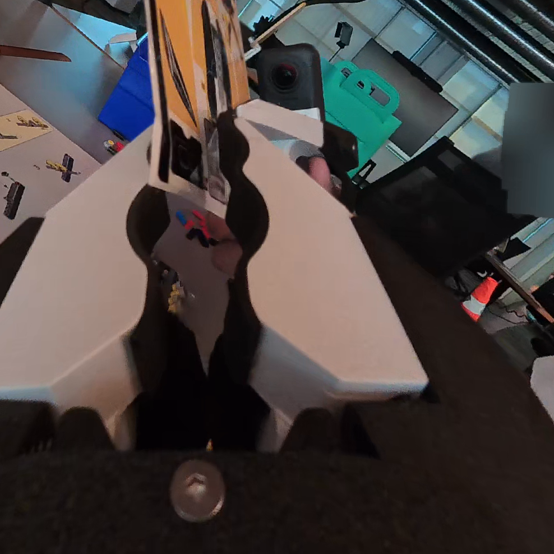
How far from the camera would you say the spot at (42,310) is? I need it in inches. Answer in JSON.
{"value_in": 2.9}
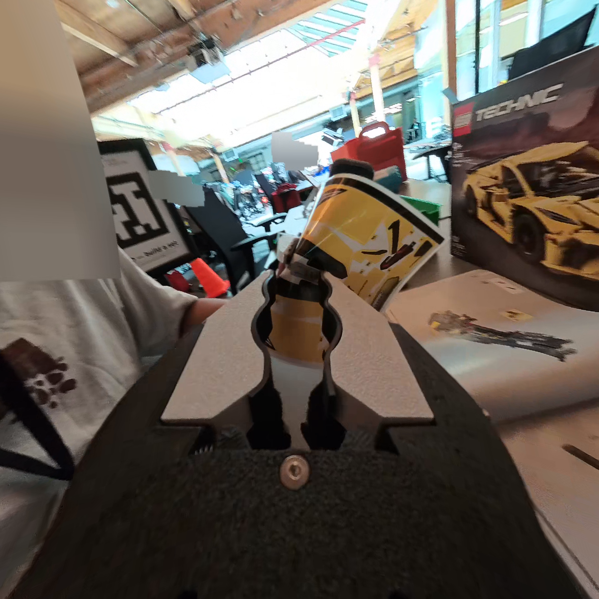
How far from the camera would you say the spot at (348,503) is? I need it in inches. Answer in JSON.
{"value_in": 1.8}
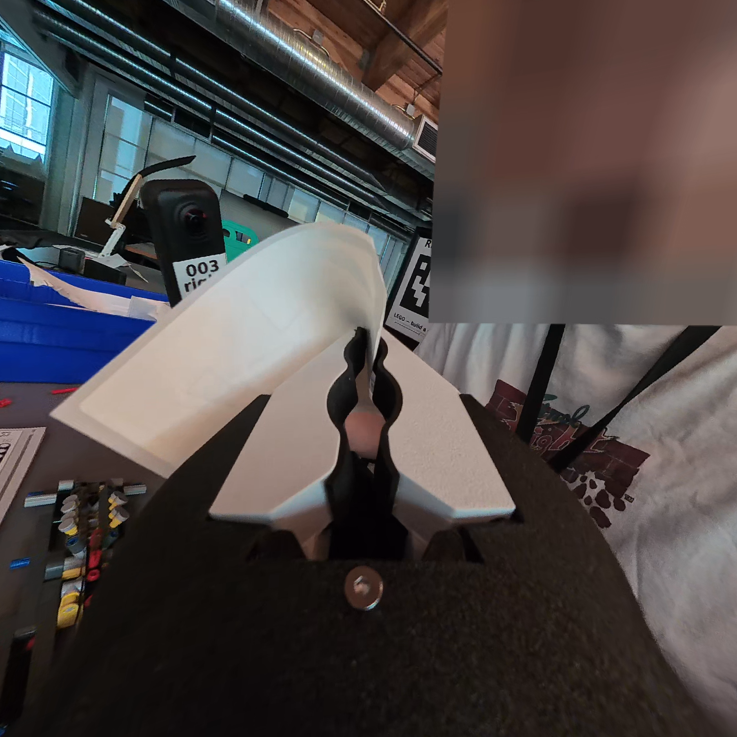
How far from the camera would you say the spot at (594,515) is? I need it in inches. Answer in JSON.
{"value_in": 10.1}
